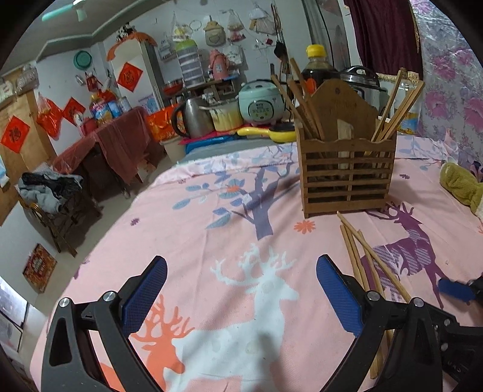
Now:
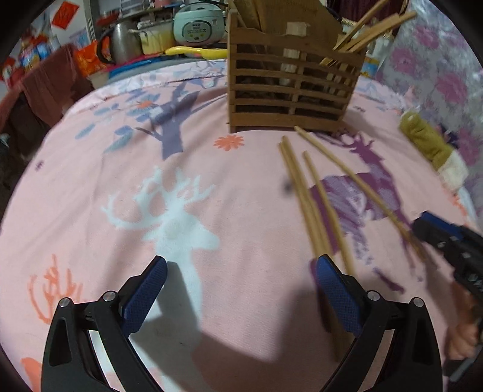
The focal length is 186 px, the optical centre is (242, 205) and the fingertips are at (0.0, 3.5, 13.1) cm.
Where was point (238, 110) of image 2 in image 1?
[310, 202]
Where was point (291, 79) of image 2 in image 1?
[345, 174]
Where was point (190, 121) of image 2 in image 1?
[274, 207]
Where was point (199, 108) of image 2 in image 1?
[279, 196]
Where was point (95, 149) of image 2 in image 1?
[196, 222]
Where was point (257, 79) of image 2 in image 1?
[322, 178]
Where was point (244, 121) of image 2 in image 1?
[315, 209]
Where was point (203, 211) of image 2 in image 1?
[288, 276]
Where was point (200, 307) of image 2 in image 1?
[282, 336]
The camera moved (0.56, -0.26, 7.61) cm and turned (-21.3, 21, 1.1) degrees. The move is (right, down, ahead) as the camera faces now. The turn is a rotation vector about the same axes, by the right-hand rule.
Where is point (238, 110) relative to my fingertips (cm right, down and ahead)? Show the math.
In image 1: (310, 202)
Lens distortion: too large to triangulate
Depth: about 18.1 cm
Right of the camera: about -0.5 cm
Down from the camera: about -10.2 cm
Offset = (right, down, depth) - fingertips = (-0.5, -10.2, 18.1) - (0.0, 3.5, 13.1) = (-0.5, -13.7, 5.0) cm
Is that point where the fingertips would close? no
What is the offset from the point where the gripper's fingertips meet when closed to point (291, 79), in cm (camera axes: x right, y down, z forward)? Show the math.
In image 1: (345, 174)
Lens distortion: too large to triangulate
Depth: about 15.2 cm
Right of the camera: about 4.9 cm
Down from the camera: about -12.8 cm
Offset = (right, down, depth) - fingertips = (4.9, -12.8, 15.2) - (0.0, 3.5, 13.1) = (4.9, -16.3, 2.1) cm
Is that point where the fingertips would close? no
